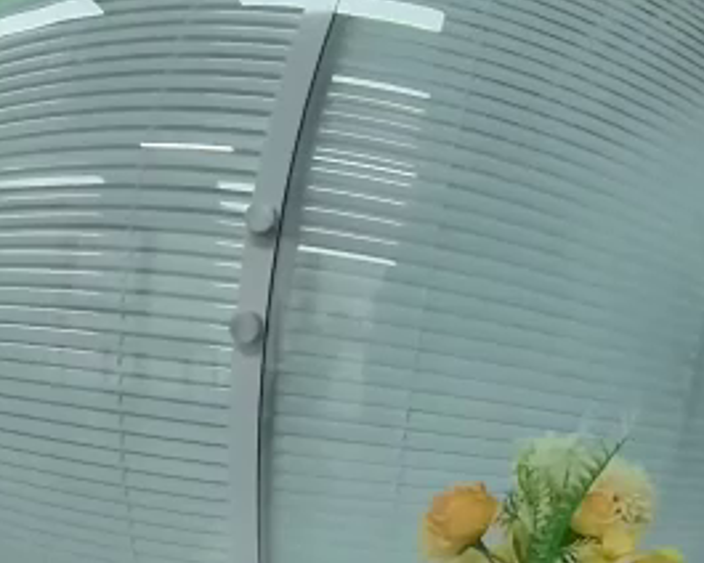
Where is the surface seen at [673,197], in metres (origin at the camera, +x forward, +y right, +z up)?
(0.419, 0.381, 0.138)

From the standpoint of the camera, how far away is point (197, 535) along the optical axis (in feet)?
1.413

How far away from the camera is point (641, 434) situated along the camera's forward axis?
1.284 ft

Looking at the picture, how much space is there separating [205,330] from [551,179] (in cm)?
40.8

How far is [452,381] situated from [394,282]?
124mm

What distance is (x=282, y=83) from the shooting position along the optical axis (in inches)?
17.87

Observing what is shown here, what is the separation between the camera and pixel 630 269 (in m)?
0.416

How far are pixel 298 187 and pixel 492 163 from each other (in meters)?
0.205

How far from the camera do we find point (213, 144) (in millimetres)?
464

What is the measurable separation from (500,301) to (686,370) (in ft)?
0.905

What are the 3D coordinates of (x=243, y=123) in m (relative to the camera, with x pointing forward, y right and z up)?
(0.463, -0.118, 0.168)

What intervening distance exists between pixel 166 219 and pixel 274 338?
0.175m

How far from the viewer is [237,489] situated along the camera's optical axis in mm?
428

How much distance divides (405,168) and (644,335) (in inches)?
13.50

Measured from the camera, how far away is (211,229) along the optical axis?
0.456 meters

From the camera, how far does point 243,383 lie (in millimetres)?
434

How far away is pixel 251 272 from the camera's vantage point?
1.449 feet

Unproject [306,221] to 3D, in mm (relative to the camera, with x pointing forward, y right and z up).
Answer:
(453, -47, 62)
